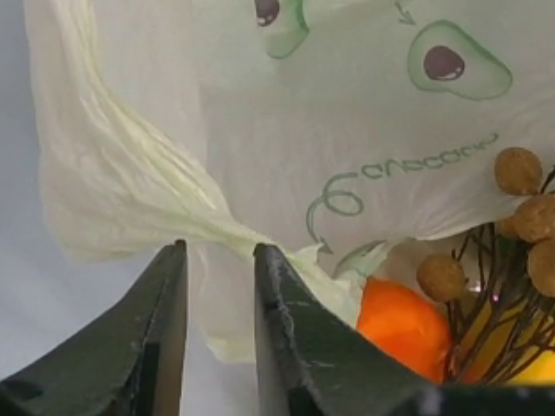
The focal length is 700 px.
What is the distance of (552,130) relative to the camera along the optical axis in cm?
32.0

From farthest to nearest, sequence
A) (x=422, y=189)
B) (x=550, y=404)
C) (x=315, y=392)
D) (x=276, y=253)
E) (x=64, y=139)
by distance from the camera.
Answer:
(x=422, y=189) > (x=64, y=139) > (x=276, y=253) > (x=315, y=392) > (x=550, y=404)

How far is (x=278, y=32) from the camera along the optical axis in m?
0.380

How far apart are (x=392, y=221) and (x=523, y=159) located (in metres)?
0.063

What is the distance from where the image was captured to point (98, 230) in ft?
0.540

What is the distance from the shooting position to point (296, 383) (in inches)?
3.19

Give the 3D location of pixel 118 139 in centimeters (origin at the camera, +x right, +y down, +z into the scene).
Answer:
(-3.7, -1.6, 15.9)

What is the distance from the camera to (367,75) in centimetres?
38.4

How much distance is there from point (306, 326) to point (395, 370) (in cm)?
1.8

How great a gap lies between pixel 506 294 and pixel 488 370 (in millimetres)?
35

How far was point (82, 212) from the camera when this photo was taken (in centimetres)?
16.4

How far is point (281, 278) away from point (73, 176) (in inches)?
2.57

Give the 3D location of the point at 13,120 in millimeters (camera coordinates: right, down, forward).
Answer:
(-138, -47, 350)

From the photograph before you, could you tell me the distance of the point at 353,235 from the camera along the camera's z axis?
30.0 cm

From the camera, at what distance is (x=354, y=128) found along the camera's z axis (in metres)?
0.364

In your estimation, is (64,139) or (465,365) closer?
(64,139)

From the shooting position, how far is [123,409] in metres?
0.069

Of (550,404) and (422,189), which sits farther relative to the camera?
(422,189)

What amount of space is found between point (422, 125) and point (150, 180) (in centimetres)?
22.7

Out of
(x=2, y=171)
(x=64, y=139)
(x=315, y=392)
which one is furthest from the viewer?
(x=2, y=171)

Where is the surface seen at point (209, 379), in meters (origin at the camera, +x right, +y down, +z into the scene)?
(-0.036, 0.088, 0.363)

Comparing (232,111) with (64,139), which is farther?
(232,111)

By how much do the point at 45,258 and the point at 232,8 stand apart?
16.7cm
